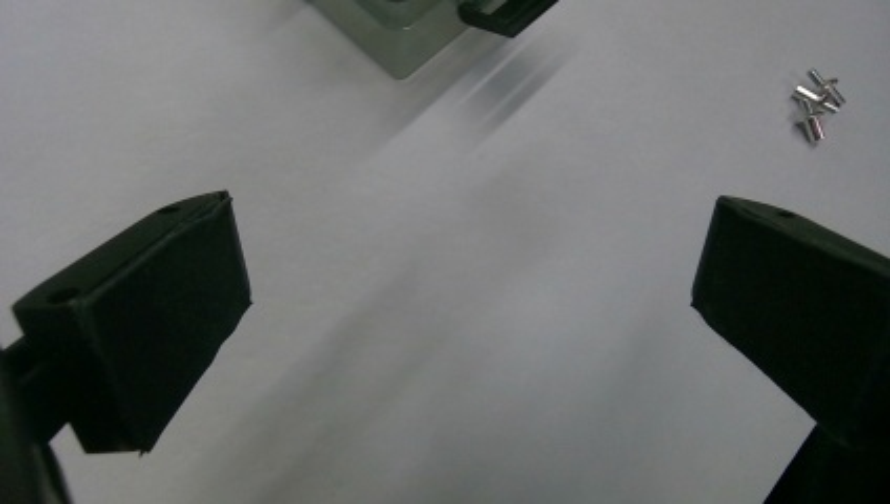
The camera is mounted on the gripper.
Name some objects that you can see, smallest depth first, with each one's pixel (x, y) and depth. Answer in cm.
1. black plastic part: [131, 326], 7.5 cm
2. black plastic part: [809, 305], 8.4 cm
3. small silver metal pin: [811, 124], 18.3 cm
4. small silver metal pin: [800, 93], 18.6 cm
5. small silver metal pin: [834, 95], 18.7 cm

